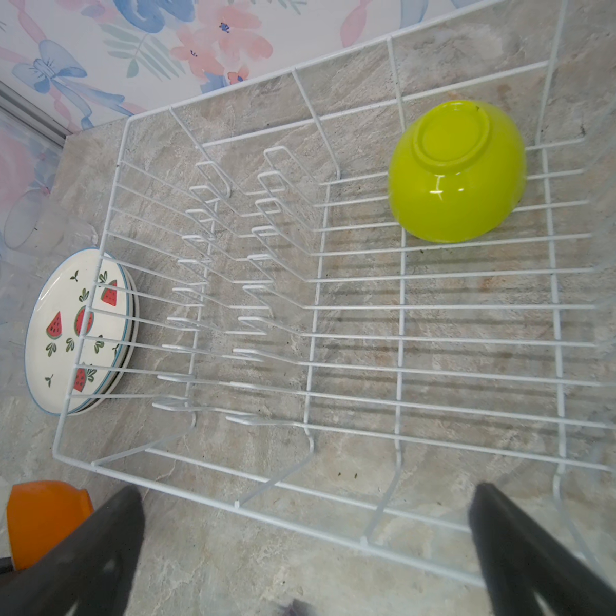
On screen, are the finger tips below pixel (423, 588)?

No.

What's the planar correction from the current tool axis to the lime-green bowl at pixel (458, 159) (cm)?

Right: 11.2cm, up: 6.6cm.

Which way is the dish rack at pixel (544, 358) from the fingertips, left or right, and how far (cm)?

Right: 18.8cm.

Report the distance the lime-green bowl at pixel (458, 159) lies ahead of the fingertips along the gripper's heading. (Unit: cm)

20.2cm.

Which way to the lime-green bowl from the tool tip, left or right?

Right.

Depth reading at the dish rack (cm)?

26.8cm.

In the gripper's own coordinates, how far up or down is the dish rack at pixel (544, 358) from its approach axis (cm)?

Down: 6.5cm.

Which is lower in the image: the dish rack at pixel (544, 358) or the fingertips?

The fingertips.

